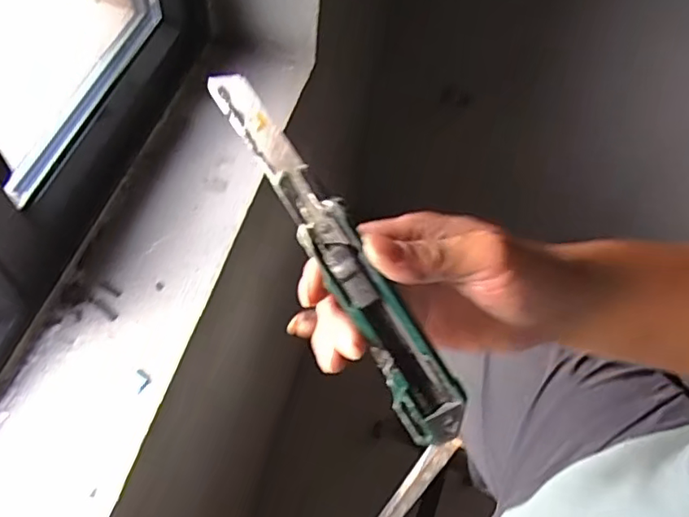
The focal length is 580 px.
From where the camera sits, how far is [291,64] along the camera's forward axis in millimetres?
1011

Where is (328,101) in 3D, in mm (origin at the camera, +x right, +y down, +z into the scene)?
(-24, -230, 844)

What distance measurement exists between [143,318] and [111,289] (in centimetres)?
6.3

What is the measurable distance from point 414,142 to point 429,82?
0.132 meters

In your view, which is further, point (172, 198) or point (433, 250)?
point (172, 198)

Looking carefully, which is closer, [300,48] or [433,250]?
[433,250]

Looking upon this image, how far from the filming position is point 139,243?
2.663ft

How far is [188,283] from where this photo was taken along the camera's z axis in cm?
79.1

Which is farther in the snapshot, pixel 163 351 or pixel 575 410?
pixel 163 351

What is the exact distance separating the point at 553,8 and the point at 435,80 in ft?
0.627

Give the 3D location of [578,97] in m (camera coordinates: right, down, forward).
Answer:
(0.286, -0.197, 0.707)

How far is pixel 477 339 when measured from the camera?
33.8 centimetres

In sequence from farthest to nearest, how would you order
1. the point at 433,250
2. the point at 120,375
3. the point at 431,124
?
the point at 431,124
the point at 120,375
the point at 433,250

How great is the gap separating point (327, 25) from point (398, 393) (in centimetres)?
56.6

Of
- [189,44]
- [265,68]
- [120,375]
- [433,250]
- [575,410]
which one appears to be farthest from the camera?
[265,68]

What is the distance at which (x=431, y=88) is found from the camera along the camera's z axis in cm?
74.7

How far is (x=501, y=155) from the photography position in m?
0.848

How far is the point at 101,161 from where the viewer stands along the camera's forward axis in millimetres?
815

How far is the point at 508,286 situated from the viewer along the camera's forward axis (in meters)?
0.287

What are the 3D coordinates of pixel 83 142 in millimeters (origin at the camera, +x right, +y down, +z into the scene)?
(-352, -157, 773)

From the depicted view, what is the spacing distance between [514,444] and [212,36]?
81.8 centimetres

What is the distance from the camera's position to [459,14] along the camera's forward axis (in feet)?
1.982

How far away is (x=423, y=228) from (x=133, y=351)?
1.777ft
